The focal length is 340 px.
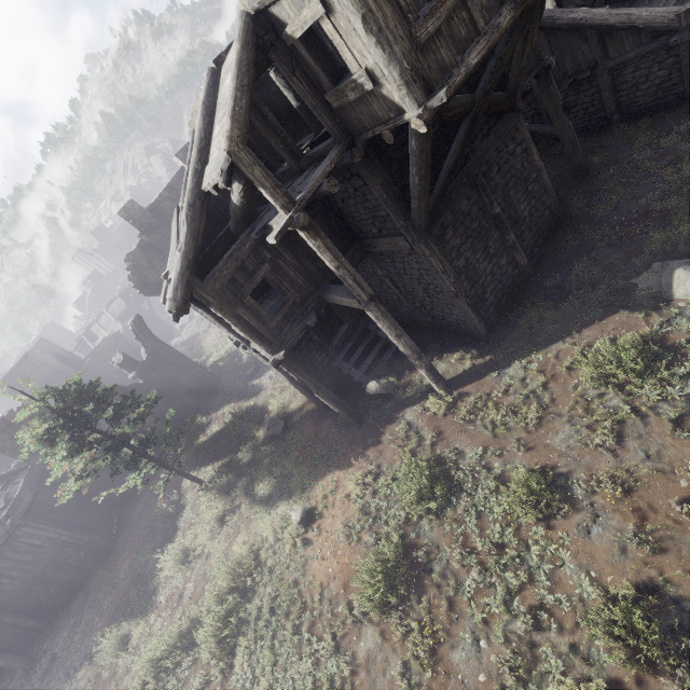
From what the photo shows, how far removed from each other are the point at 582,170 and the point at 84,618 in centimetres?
2898

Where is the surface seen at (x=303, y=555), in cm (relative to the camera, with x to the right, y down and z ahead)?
(-130, 661, 1082)

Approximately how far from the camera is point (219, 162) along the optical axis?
23.3 ft

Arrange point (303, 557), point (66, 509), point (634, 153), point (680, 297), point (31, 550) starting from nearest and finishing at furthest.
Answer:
point (680, 297), point (303, 557), point (634, 153), point (31, 550), point (66, 509)

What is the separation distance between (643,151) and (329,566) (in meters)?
16.8

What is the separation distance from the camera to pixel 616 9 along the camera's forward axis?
1161cm

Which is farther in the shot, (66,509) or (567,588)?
(66,509)

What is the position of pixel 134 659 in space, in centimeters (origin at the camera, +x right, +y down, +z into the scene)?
(-782, 1166, 1280)

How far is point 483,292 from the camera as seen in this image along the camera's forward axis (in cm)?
1085

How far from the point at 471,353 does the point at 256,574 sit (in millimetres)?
10334

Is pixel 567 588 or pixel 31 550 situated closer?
pixel 567 588

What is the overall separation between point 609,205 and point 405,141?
7560 mm

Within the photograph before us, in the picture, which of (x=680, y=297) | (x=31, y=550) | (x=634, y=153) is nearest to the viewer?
(x=680, y=297)

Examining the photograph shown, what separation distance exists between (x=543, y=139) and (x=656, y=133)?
4438mm

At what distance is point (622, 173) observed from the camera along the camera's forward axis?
1172 cm

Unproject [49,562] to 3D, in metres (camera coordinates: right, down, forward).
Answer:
(-15.70, 11.52, 18.30)

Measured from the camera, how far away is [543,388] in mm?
9016

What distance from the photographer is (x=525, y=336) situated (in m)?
10.4

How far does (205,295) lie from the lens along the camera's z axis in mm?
9258

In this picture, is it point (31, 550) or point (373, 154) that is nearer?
point (373, 154)

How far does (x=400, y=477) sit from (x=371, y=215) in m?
7.68

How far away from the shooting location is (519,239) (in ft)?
37.0

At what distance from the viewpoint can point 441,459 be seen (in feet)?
32.1
